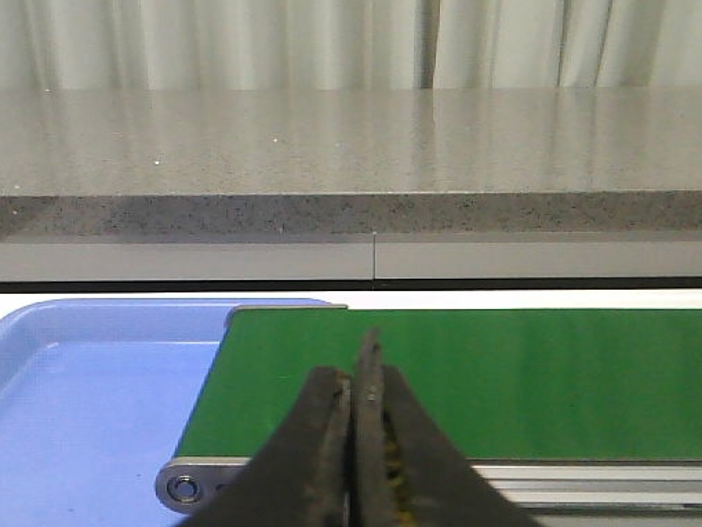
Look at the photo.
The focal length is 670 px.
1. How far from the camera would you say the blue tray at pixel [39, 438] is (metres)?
0.429 m
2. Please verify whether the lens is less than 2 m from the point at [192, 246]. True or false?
True
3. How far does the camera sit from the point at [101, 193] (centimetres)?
60.0 cm
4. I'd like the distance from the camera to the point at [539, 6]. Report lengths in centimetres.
111.6 cm
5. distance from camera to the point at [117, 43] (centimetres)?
114.5 cm
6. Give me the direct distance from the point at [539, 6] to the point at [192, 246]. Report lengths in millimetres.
788 mm
